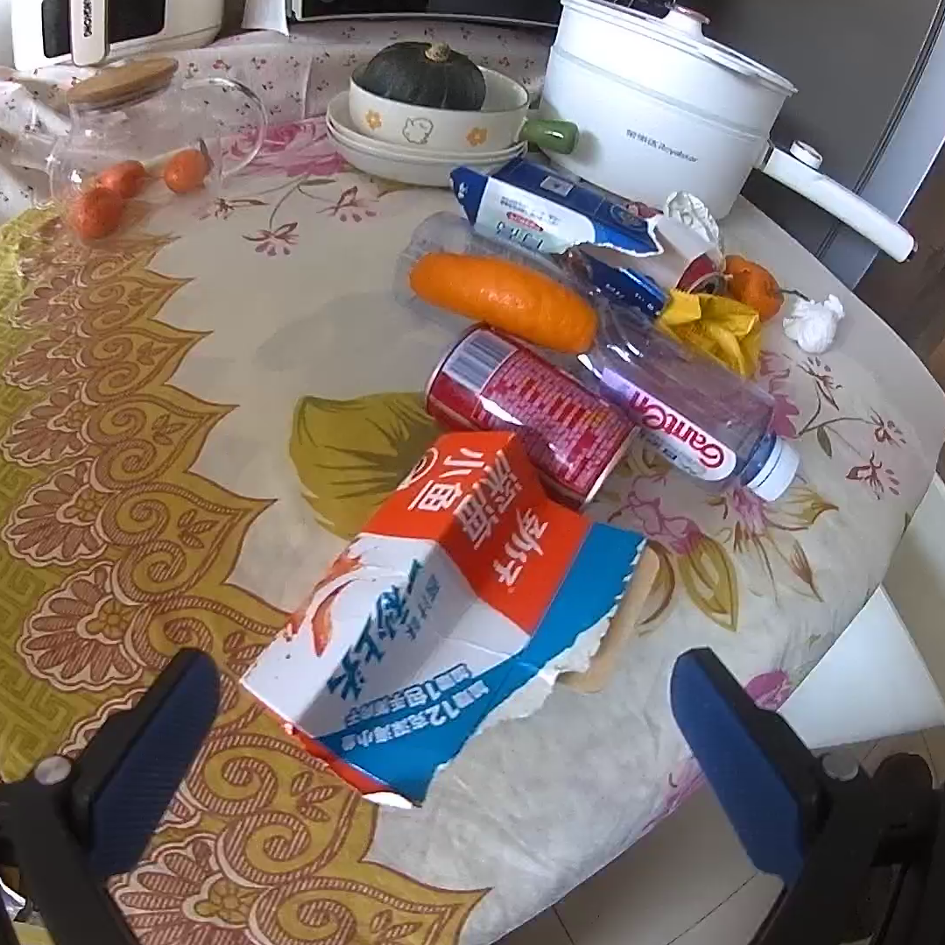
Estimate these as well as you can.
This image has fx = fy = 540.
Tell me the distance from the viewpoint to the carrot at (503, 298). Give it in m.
0.221
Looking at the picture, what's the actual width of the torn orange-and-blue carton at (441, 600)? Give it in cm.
7.4
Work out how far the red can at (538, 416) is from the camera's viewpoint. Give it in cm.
21.1
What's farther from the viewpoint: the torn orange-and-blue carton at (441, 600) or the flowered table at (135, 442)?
flowered table
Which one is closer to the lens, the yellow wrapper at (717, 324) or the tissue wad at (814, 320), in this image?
yellow wrapper
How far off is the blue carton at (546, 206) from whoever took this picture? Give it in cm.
24.3
